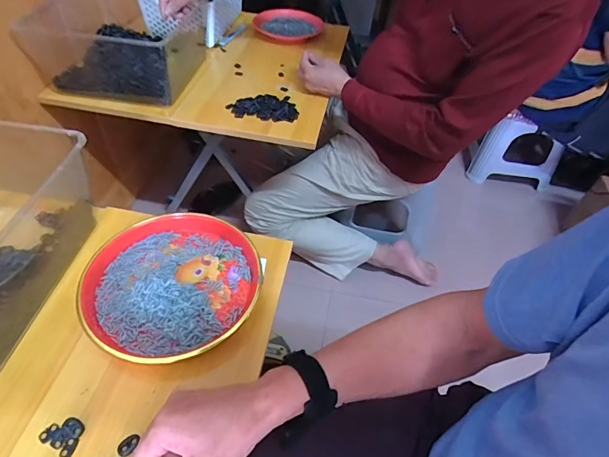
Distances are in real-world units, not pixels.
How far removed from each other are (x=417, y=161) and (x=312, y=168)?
0.246m

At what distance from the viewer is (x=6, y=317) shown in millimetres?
429

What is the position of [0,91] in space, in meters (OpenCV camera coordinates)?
(-0.534, -0.240, 0.678)

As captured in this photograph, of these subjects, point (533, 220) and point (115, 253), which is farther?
point (533, 220)

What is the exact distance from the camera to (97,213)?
577 millimetres

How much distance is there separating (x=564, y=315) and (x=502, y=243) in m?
0.990

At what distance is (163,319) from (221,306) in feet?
0.232

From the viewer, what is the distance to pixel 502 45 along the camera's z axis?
1.848ft

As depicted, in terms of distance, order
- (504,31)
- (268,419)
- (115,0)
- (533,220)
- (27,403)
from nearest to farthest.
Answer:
(268,419) → (27,403) → (504,31) → (115,0) → (533,220)

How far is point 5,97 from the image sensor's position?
0.685 m

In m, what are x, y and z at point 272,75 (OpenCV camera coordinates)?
(-0.073, -0.347, 0.880)

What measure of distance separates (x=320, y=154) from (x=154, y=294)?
1.808ft

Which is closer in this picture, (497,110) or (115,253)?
(115,253)

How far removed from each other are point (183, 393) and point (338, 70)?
63.9cm

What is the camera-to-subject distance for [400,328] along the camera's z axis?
39.5cm

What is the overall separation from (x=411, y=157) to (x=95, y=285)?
23.41 inches

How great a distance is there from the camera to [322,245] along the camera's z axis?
3.307ft

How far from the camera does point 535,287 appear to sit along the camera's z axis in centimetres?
31.1

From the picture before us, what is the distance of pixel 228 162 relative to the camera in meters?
1.053

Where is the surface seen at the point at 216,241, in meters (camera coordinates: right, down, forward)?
(-0.129, 0.019, 0.571)

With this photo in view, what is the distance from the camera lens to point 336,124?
937 mm

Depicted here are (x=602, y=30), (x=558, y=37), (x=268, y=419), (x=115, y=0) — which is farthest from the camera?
(x=115, y=0)
